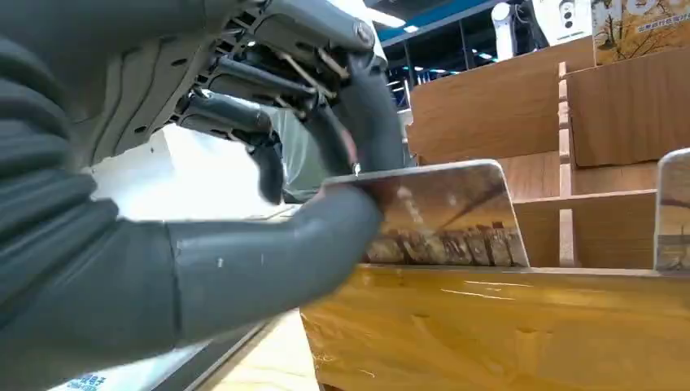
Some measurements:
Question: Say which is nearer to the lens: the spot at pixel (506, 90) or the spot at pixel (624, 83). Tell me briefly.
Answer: the spot at pixel (624, 83)

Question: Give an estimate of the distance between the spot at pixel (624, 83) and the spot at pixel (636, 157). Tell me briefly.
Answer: I get 3.9 centimetres.

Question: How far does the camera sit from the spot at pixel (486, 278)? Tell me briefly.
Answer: Maybe 10.3 centimetres.

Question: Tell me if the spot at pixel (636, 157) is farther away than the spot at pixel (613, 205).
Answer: Yes.

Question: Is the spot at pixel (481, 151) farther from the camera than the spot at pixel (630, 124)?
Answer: Yes.

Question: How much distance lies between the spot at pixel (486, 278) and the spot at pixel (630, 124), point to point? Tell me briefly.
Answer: About 14.1 centimetres apart.

